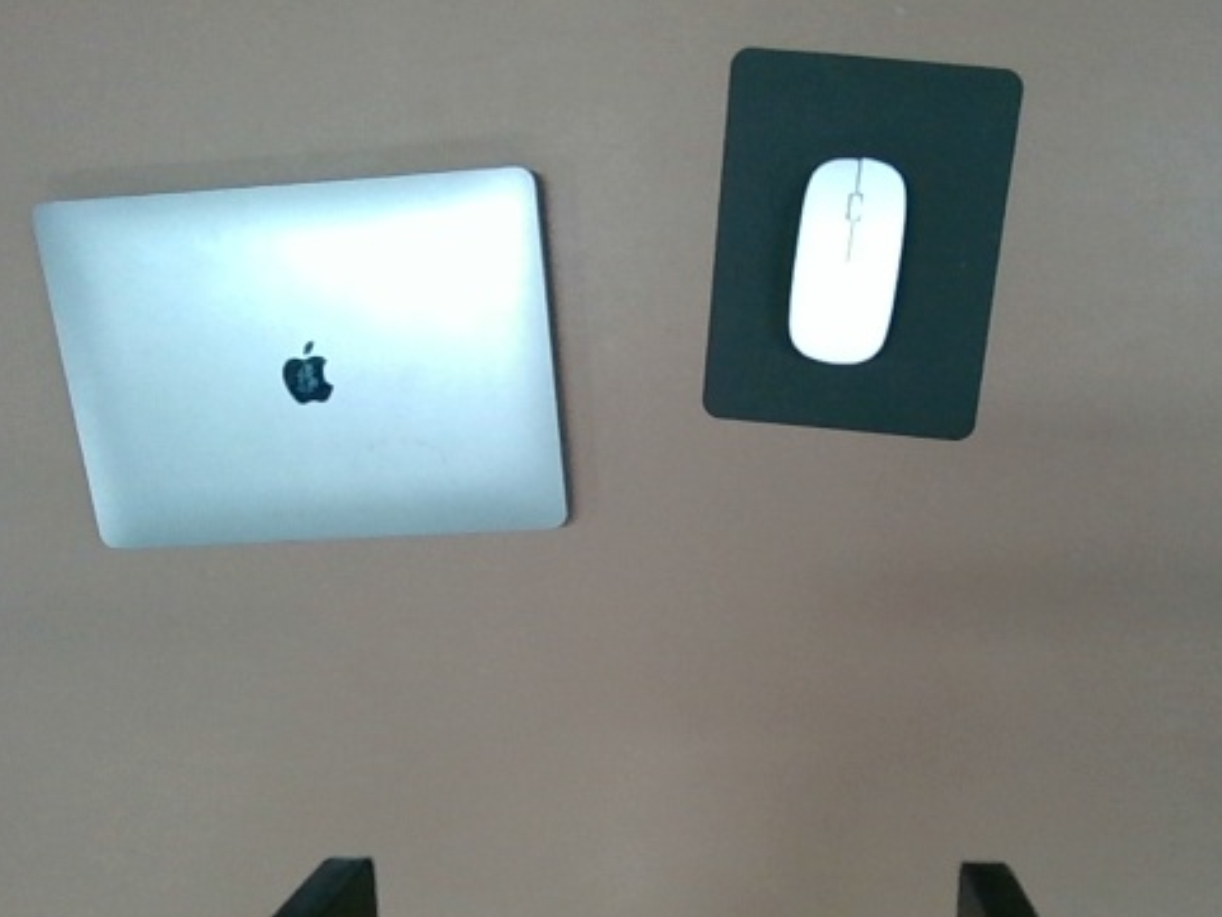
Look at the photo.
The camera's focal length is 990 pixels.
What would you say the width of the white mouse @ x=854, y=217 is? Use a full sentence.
The real width of the white mouse @ x=854, y=217 is roughly 57 mm.
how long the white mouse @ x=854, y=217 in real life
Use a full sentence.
The longest side of the white mouse @ x=854, y=217 is approximately 113 mm.
